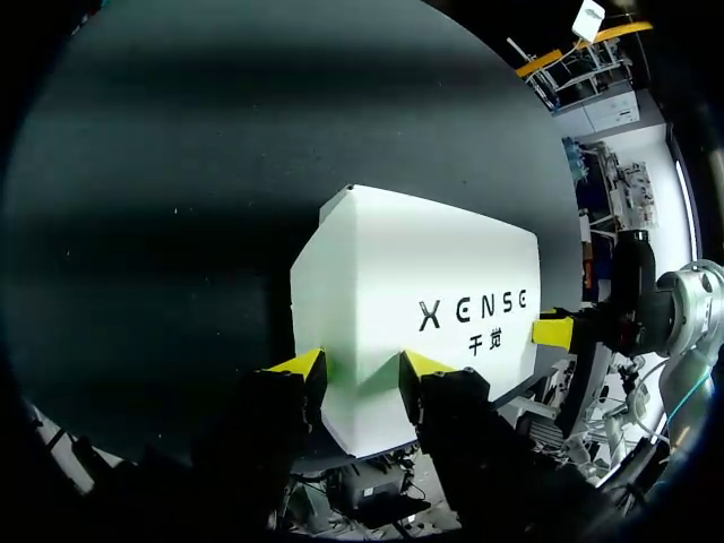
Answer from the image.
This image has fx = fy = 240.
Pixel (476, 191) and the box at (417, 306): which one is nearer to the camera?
The box at (417, 306).
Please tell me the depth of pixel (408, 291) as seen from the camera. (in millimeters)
Around 110 mm.
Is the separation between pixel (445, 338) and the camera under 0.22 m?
Yes.
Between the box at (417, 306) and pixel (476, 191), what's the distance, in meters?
Around 0.158 m.
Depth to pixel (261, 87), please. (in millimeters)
Around 124 mm.
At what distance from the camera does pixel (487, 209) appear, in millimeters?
Around 213 mm.
